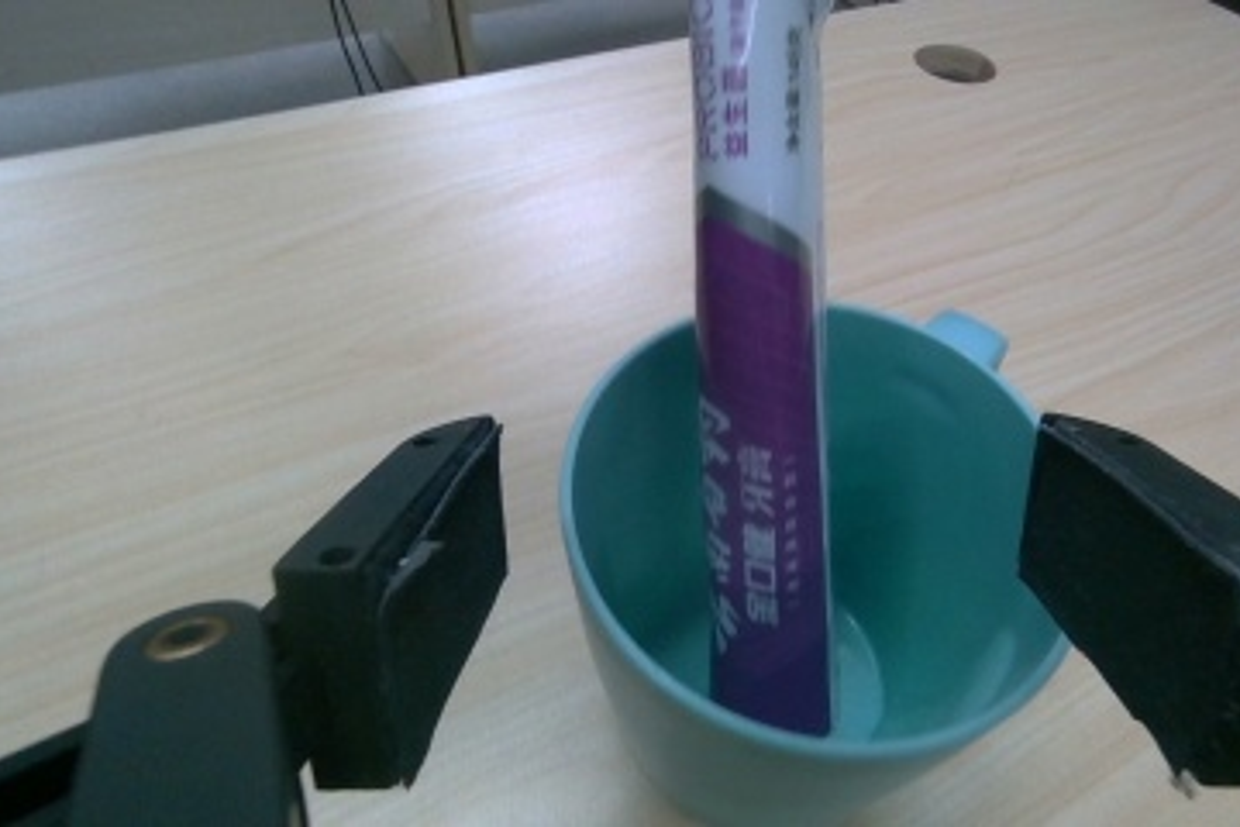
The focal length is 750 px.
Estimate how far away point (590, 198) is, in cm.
33.3
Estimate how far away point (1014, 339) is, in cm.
29.5
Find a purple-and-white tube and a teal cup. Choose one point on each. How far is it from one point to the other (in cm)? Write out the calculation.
Purple-and-white tube: at (756, 36), depth ≈ 10.5 cm
Teal cup: at (948, 642), depth ≈ 16.2 cm
Gap across the image ≈ 11.3 cm
Depth gap = 16.2 - 10.5 = 5.7 cm
Straight-line distance = √(gap across the image² + depth gap²) = √(11.3² + 5.7²) = 12.7 cm
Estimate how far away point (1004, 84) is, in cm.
43.0
